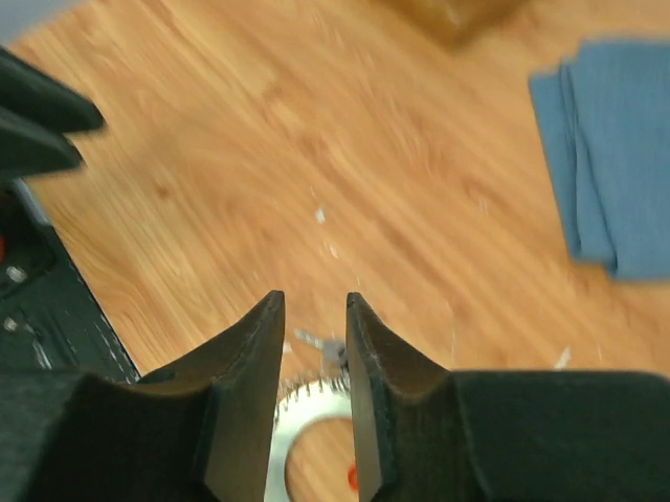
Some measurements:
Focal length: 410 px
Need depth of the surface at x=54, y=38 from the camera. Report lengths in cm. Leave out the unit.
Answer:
53.5
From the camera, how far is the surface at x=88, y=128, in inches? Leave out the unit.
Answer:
6.1
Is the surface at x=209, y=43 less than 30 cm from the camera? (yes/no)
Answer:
no
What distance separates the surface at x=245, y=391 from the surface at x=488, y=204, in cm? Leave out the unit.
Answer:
36.8
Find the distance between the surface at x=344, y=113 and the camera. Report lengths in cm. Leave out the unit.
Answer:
44.9
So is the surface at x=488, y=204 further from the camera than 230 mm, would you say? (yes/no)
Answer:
yes
